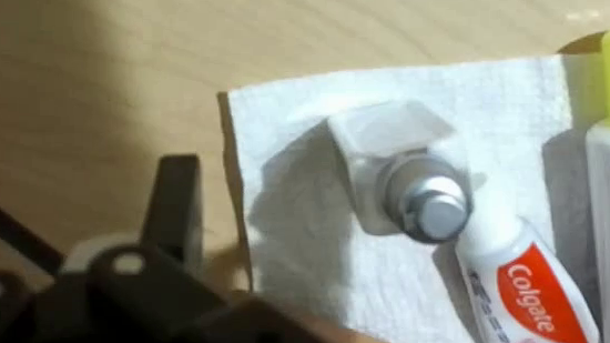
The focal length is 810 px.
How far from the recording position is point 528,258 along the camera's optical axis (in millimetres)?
260

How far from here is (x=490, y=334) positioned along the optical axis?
0.884 ft

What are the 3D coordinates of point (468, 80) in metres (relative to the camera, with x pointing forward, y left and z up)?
(0.261, -0.052, 0.029)

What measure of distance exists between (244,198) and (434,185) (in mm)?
65

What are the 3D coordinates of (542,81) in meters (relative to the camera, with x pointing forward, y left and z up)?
(0.264, -0.076, 0.029)

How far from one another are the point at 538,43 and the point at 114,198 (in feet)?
0.476

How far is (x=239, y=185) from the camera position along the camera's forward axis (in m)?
0.264

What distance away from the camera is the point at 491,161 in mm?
269

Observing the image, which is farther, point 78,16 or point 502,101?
point 502,101

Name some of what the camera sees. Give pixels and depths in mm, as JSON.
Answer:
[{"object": "white bottle", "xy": [357, 173], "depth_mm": 241}, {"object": "Colgate tube", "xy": [532, 300], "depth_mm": 262}, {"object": "white cloth", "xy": [301, 262], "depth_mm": 271}]

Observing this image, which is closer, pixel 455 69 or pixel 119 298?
pixel 119 298

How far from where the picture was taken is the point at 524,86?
0.865 ft

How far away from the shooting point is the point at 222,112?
25.7 cm

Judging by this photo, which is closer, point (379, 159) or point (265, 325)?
point (265, 325)

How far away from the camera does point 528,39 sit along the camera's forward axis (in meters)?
0.262

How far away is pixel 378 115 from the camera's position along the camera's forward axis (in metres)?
0.261

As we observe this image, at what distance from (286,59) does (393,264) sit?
0.254 ft

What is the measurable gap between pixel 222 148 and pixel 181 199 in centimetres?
12.5
